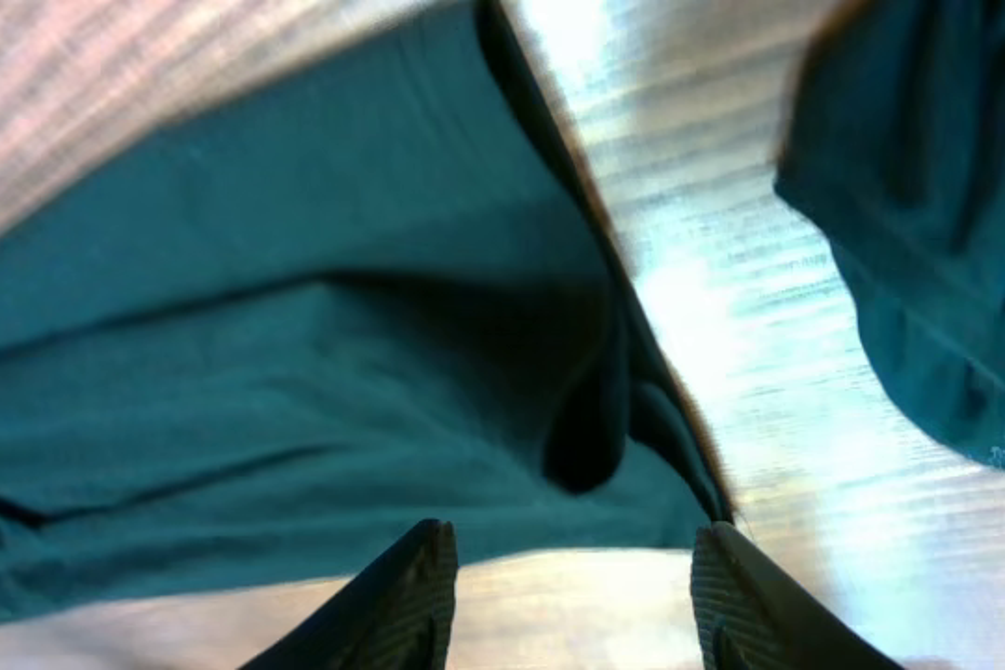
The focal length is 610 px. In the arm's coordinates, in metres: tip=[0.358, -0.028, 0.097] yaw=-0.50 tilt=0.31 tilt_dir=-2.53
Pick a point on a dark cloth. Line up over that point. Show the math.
Dark cloth: pixel (976, 160)
Where the gripper would land: (623, 221)
Gap right in the picture ≈ 0.073 m
Gap up in the picture ≈ 0.035 m
Picture right, in the arm's axes = (cos(yaw), sin(yaw)) = (cos(-0.50), sin(-0.50)) = (0.878, -0.479)
Picture up, in the arm's axes = (-sin(yaw), cos(yaw)) = (0.479, 0.878)
Move = gap right × picture right + gap up × picture up = 0.073 × (0.878, -0.479) + 0.035 × (0.479, 0.878) = (0.081, -0.004) m
Target = tip + move = (0.358, -0.028) + (0.081, -0.004) = (0.439, -0.032) m
Length of the move = √(0.081² + (-0.004)²) = 0.081 m
Lined up before the move (within 0.02 m)? 0.081 ≥ 0.02, so no
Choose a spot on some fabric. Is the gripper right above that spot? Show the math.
Fabric: pixel (319, 345)
Where the gripper would land: (623, 221)
Gap right in the picture ≈ -0.103 m
Gap up in the picture ≈ -0.051 m
Picture right, in the arm's axes = (cos(yaw), sin(yaw)) = (cos(-0.50), sin(-0.50)) = (0.878, -0.479)
Picture up, in the arm's axes = (-sin(yaw), cos(yaw)) = (0.479, 0.878)
Move = gap right × picture right + gap up × picture up = -0.103 × (0.878, -0.479) + (-0.051) × (0.479, 0.878) = (-0.115, 0.005) m
Target = tip + move = (0.358, -0.028) + (-0.115, 0.005) = (0.243, -0.023) m
Length of the move = √((-0.115)² + 0.005²) = 0.115 m
Lined up (within 0.02 m)? 0.115 ≥ 0.02, so no
